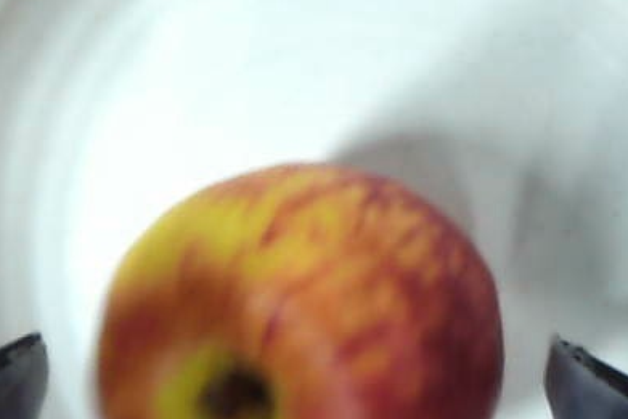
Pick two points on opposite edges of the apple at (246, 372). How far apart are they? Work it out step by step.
Actual size ≈ 6.8 cm
Edges: (98, 392), (500, 338)
Size in the image = √((500 - 98)² + (392 - 338)²) = 406 px
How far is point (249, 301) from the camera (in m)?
0.107
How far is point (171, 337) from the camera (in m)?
0.112
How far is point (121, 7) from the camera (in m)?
0.168
